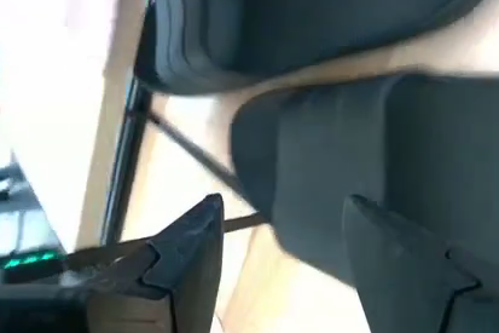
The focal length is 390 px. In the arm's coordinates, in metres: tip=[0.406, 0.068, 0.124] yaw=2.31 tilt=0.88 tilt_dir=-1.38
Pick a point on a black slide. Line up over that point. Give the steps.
Black slide: at (283, 0)
Where the gripper would land: (421, 203)
Error right in the picture ≈ -0.078 m
Error up in the picture ≈ 0.120 m
Picture right, in the arm's axes = (cos(yaw), sin(yaw)) = (cos(2.31), sin(2.31)) = (-0.674, 0.739)
Picture up, in the arm's axes = (-sin(yaw), cos(yaw)) = (-0.739, -0.674)
Move = error right · picture right + error up · picture up = -0.078 · (-0.674, 0.739) + 0.120 · (-0.739, -0.674) = (-0.036, -0.139) m
Target = tip + move = (0.406, 0.068) + (-0.036, -0.139) = (0.370, -0.071) m
Distance to move = √((-0.036)² + (-0.139)²) = 0.144 m
Already lined up (within 0.02 m)? 0.144 ≥ 0.02, so no
